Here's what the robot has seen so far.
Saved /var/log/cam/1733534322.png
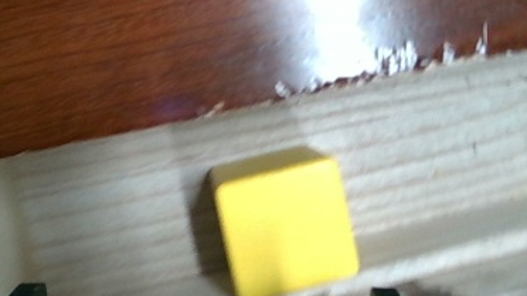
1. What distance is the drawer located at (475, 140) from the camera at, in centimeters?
27.2
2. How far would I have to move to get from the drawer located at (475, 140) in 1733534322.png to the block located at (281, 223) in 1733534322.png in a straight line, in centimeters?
11.8
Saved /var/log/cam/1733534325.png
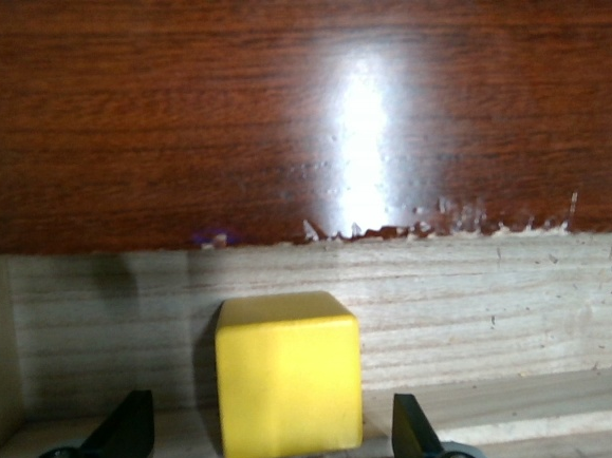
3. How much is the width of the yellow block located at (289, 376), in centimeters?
5.1
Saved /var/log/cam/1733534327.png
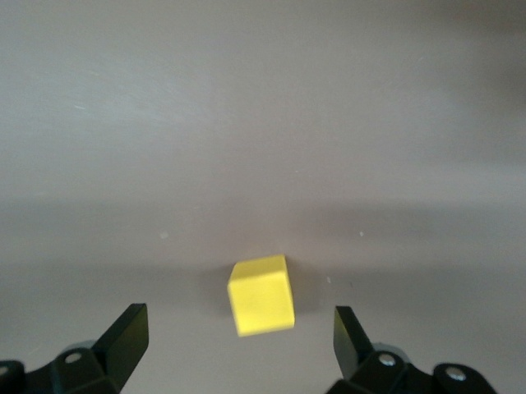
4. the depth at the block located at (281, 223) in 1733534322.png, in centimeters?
21.7
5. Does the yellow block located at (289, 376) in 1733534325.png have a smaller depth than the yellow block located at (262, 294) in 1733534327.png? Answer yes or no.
Yes.
